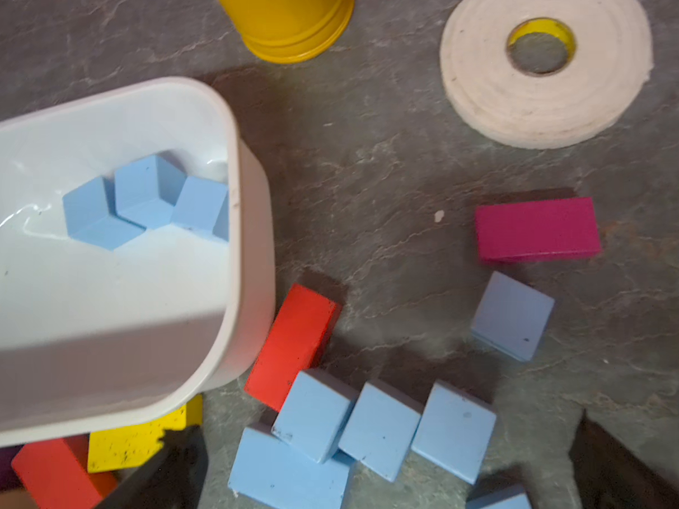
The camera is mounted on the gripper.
Q: Please report the distance between the lens and pixel (298, 466).
A: 198 millimetres.
Q: Quick one: depth of the red block at (293, 344)?
A: 213 millimetres.
Q: Who is nearer to the camera, pixel (221, 449) or pixel (79, 355)?
A: Pixel (221, 449).
